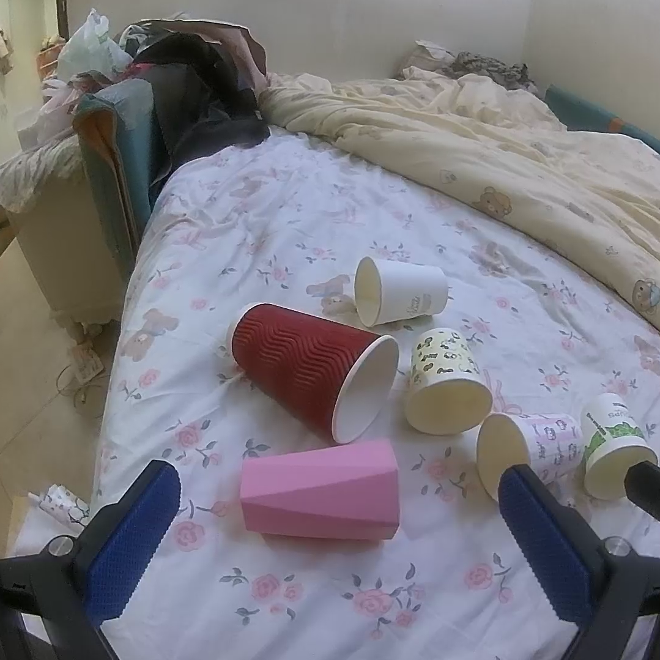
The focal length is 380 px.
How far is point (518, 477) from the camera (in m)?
0.10
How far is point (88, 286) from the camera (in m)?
0.77
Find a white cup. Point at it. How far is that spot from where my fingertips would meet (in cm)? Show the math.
Where the fingertips would meet: pixel (337, 456), depth ≈ 13.1 cm
White cup: pixel (388, 289), depth ≈ 34.3 cm
Forward = object depth - fingertip depth = 34.3 - 13.1 = 21.2 cm
Right of the fingertips ≈ 4.7 cm
Down from the fingertips ≈ -9.8 cm
Distance = √(forward² + right² + down²) = √(21.2² + 4.7² + (-9.8)²) = 23.8 cm
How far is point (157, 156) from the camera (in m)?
0.50
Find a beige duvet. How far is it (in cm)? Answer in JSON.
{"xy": [599, 198], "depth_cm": 56.0}
